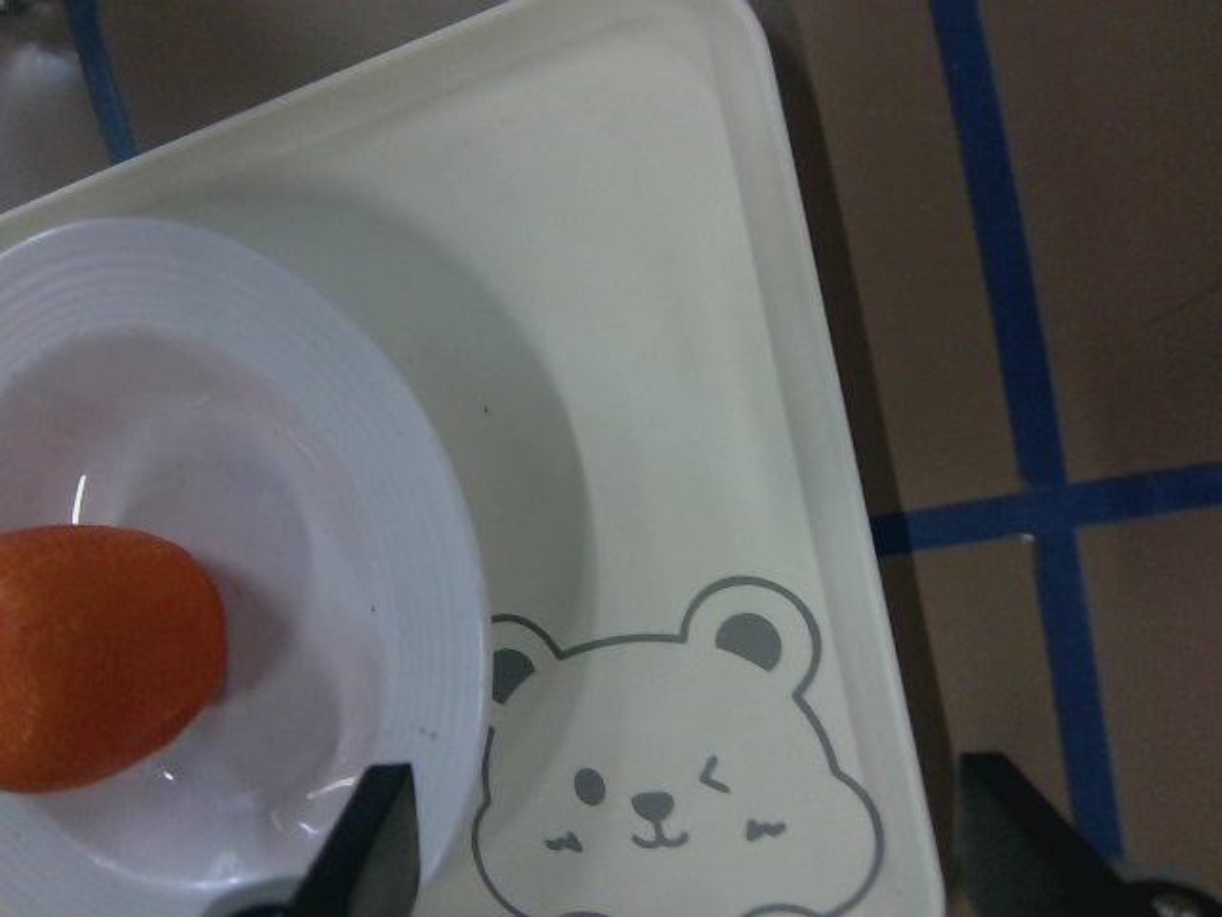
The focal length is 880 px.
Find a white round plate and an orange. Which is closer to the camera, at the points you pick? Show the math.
White round plate: pixel (193, 402), depth ~ 26.7 cm
Orange: pixel (111, 616), depth ~ 23.2 cm
Compare the depths: 23.2 < 26.7
Closer to the camera: orange
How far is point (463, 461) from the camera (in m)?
0.245
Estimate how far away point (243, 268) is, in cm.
23.2
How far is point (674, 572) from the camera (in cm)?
22.9
